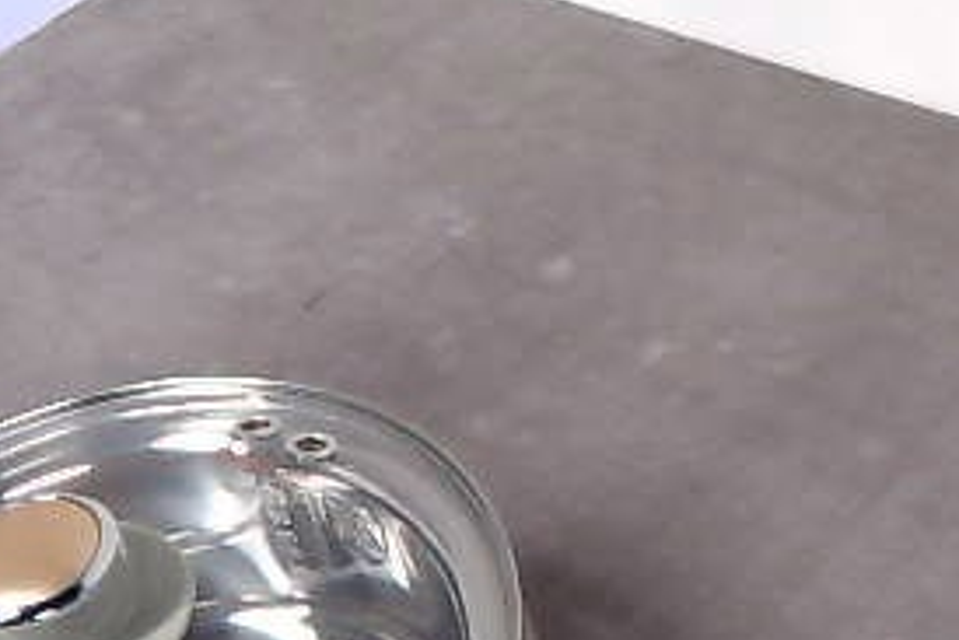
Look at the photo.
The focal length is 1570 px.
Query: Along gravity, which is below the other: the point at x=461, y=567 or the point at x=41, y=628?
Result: point at x=461, y=567
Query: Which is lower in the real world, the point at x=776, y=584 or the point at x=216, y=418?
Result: point at x=776, y=584
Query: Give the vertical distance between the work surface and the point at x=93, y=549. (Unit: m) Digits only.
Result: 0.190
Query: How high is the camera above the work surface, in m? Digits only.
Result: 0.478
